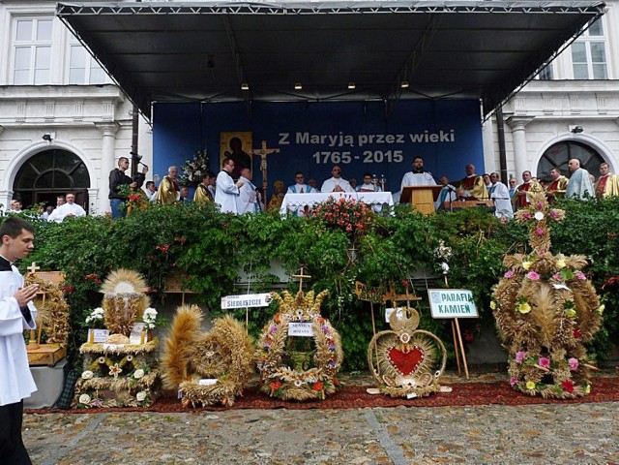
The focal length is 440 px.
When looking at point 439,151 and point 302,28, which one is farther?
point 439,151

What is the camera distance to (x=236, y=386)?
5.45 m

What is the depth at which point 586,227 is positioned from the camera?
677 cm

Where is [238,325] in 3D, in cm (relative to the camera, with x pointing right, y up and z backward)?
(-91, -119, -564)

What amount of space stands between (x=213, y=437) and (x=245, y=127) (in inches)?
435

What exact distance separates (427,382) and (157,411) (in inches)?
131

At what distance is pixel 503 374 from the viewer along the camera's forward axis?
255 inches

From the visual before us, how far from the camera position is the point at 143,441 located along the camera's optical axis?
4.38 metres

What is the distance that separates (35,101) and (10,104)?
879mm

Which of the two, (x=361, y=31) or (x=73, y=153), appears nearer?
(x=361, y=31)

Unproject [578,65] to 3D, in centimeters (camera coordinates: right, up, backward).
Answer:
(1005, 622, -1644)

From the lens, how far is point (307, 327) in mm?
5547

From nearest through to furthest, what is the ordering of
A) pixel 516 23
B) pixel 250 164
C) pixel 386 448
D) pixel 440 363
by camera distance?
pixel 386 448
pixel 440 363
pixel 516 23
pixel 250 164

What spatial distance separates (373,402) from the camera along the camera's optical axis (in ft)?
17.4

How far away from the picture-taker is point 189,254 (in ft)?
21.6

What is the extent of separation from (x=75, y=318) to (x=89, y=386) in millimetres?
1284

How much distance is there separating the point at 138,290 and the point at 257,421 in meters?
2.43

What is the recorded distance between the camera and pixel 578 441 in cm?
416

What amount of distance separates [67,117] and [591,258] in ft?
52.3

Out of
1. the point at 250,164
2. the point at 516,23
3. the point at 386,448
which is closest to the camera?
the point at 386,448

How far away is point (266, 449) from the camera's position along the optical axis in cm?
414

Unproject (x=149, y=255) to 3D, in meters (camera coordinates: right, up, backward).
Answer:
(-2.40, -0.34, -6.62)

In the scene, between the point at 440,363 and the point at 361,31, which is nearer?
the point at 440,363
